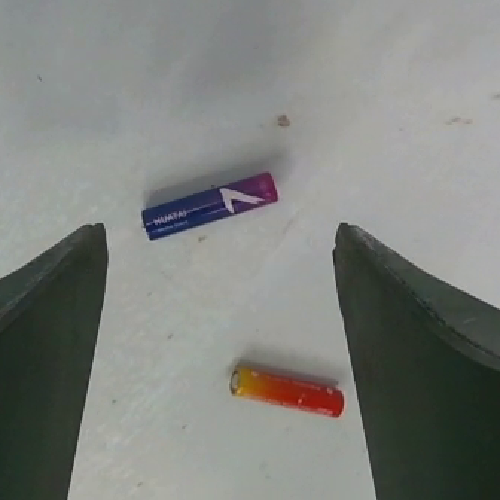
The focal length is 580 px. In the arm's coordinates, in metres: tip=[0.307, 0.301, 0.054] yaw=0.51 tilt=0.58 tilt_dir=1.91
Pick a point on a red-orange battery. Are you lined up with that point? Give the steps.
Red-orange battery: at (252, 383)
Going straight down, the gripper lands at: (208, 191)
Error right in the image ≈ 0.015 m
Error up in the image ≈ -0.075 m
Image right, in the arm's axes = (cos(yaw), sin(yaw)) = (cos(0.51), sin(0.51)) = (0.873, 0.488)
Image up, in the arm's axes = (-sin(yaw), cos(yaw)) = (-0.488, 0.873)
Move = error right × image right + error up × image up = 0.015 × (0.873, 0.488) + (-0.075) × (-0.488, 0.873) = (0.050, -0.058) m
Target = tip + move = (0.307, 0.301) + (0.050, -0.058) = (0.357, 0.243) m
Length of the move = √(0.050² + (-0.058)²) = 0.077 m
Lined up (within 0.02 m)? 0.077 ≥ 0.02, so no
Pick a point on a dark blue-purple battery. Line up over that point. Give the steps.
Dark blue-purple battery: at (244, 195)
Going straight down, the gripper lands at: (208, 191)
Error right in the image ≈ 0.012 m
Error up in the image ≈ -0.002 m
Image right, in the arm's axes = (cos(yaw), sin(yaw)) = (cos(0.51), sin(0.51)) = (0.873, 0.488)
Image up, in the arm's axes = (-sin(yaw), cos(yaw)) = (-0.488, 0.873)
Move = error right × image right + error up × image up = 0.012 × (0.873, 0.488) + (-0.002) × (-0.488, 0.873) = (0.011, 0.004) m
Target = tip + move = (0.307, 0.301) + (0.011, 0.004) = (0.318, 0.305) m
Length of the move = √(0.011² + 0.004²) = 0.012 m
Lined up already (within 0.02 m)? 0.012 < 0.02, so yes
